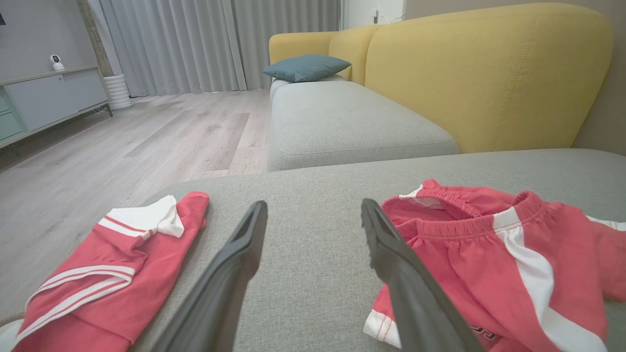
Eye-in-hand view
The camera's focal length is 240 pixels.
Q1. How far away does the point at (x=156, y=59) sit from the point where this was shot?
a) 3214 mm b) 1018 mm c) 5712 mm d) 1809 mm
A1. a

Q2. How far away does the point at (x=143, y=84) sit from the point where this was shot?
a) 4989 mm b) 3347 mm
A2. b

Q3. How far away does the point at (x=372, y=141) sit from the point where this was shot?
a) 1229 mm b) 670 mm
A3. b

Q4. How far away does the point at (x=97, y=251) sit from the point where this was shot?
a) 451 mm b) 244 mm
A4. b

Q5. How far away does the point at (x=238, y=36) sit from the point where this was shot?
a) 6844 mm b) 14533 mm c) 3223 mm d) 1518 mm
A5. c

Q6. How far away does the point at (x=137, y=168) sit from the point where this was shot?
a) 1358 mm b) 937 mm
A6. a

